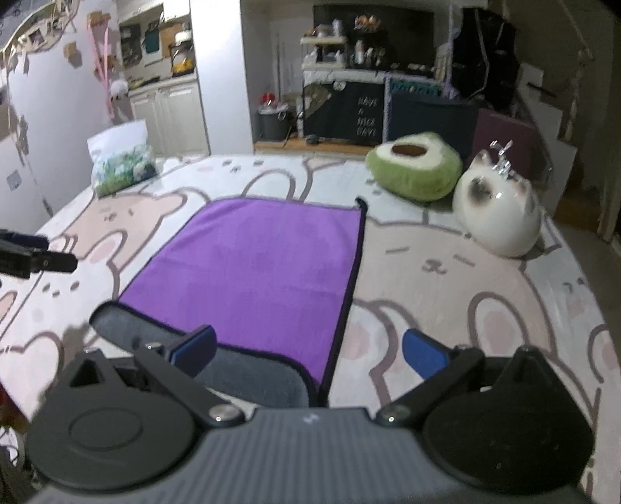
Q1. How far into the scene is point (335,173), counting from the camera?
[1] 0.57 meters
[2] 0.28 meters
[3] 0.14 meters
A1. [1] 0.57 meters

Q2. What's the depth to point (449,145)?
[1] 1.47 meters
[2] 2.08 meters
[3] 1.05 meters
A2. [3] 1.05 meters

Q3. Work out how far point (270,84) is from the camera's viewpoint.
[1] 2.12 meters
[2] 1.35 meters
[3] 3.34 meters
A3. [1] 2.12 meters

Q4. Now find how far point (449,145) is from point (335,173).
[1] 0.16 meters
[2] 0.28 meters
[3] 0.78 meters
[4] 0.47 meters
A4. [3] 0.78 meters

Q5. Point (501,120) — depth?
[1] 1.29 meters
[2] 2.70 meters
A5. [1] 1.29 meters

